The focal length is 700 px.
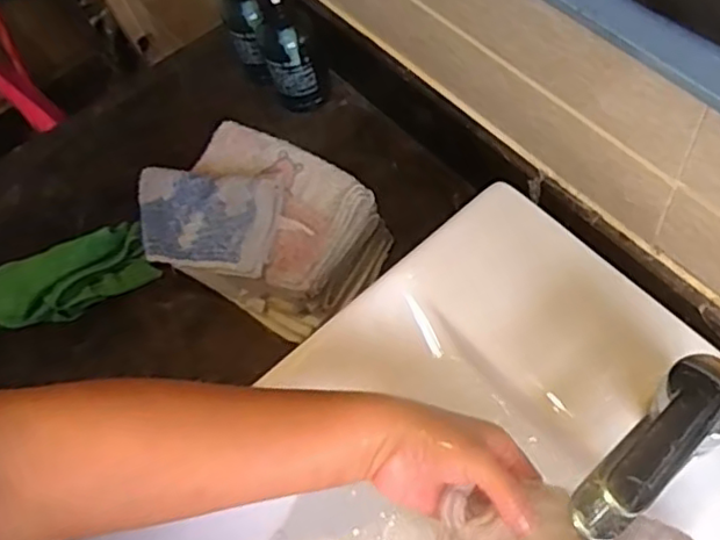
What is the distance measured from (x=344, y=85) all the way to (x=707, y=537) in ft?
1.94

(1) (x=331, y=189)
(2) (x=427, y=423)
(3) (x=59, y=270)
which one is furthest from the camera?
(3) (x=59, y=270)

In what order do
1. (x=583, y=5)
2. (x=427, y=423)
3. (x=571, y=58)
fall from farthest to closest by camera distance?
(x=571, y=58) > (x=427, y=423) > (x=583, y=5)

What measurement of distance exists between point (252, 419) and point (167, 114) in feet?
1.70

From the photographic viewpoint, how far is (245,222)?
624mm

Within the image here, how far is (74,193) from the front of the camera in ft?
2.66

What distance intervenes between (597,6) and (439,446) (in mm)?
274

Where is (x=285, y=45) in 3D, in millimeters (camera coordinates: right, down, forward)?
(-76, -235, 733)

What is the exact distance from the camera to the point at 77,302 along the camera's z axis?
714mm

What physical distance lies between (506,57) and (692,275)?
0.745 feet

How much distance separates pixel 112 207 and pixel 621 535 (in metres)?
0.62

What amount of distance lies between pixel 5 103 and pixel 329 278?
146.7 centimetres

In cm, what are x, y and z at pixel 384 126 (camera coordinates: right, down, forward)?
(3.0, -16.3, 78.0)

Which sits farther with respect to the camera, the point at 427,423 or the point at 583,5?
the point at 427,423

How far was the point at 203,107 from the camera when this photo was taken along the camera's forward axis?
2.679ft

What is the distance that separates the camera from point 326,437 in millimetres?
423

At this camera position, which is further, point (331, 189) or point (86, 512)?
point (331, 189)

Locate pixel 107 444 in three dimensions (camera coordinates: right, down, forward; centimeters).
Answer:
(-12.5, 8.7, 38.1)

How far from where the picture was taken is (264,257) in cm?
61.0

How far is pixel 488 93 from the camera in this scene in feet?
1.94

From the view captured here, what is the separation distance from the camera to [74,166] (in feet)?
2.74

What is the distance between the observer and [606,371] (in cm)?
48.7

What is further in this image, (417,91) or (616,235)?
(417,91)
